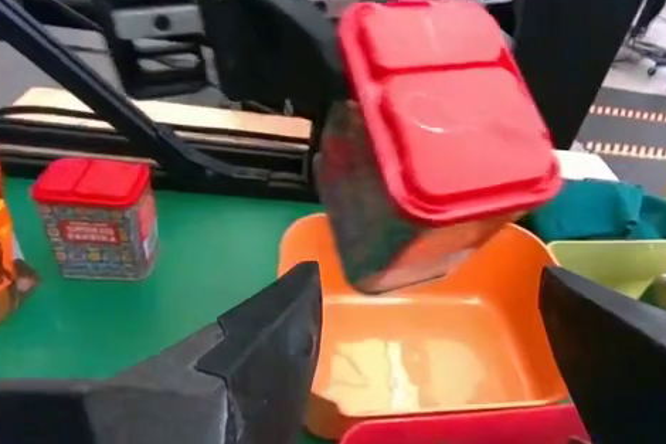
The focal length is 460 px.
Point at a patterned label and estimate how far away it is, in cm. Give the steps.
Position in the image: (106, 236)
Opposite edges: (52, 243), (142, 241)
Span in pixels = √((142 - 52)² + (243 - 241)²) = 90 px
Physical span ≈ 6.0 cm
Depth = focal length × physical span / span in pixels = 460 × 6.0 / 90 = 30.7 cm
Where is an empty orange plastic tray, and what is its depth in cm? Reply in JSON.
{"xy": [421, 351], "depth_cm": 35.5}
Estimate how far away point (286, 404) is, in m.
0.08
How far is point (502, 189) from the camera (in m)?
0.11
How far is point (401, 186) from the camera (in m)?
0.10
